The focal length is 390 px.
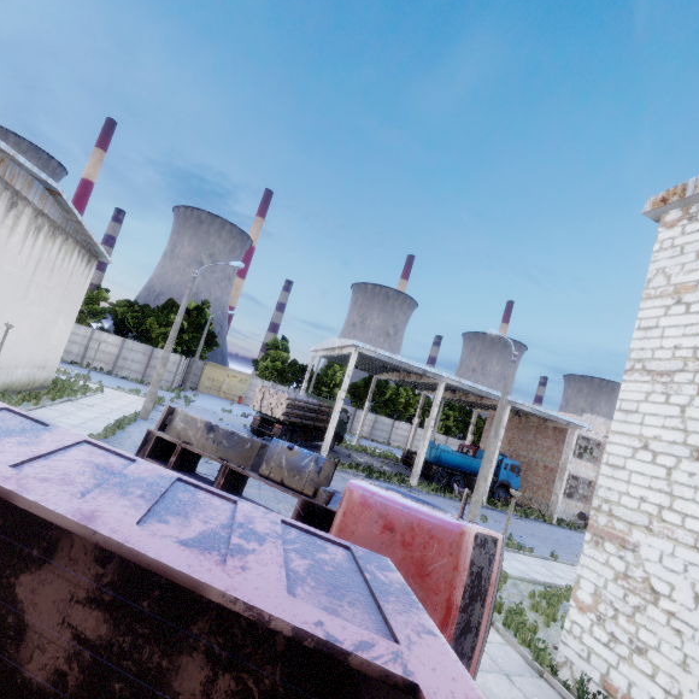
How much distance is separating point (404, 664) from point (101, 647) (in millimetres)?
3272

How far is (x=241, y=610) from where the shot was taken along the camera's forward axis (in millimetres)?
2003

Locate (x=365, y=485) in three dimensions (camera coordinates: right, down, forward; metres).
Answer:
(0.23, 1.98, 5.53)

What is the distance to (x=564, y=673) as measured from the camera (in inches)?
318

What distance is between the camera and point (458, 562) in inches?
188

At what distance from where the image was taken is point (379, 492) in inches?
211

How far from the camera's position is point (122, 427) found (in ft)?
57.2

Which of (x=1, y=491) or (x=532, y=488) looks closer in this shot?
(x=1, y=491)

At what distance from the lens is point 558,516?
32.4 metres

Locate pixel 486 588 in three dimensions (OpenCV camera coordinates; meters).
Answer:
(1.97, 3.46, 5.47)

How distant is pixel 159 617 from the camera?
344cm

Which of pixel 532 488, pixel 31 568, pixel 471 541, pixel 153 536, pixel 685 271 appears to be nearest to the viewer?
pixel 153 536

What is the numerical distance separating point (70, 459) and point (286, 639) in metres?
2.44

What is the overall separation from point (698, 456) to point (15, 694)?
10554 millimetres

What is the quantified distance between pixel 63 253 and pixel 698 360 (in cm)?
2367

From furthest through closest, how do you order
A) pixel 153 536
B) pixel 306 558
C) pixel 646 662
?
pixel 646 662, pixel 306 558, pixel 153 536

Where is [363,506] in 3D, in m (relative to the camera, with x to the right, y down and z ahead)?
(0.19, 2.19, 5.25)

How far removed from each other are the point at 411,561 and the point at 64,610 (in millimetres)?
3756

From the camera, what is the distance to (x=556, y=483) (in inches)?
1237

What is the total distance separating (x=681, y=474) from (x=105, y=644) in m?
9.53

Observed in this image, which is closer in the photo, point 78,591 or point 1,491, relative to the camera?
point 1,491

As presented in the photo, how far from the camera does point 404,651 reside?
2006 millimetres

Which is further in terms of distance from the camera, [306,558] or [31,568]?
[31,568]
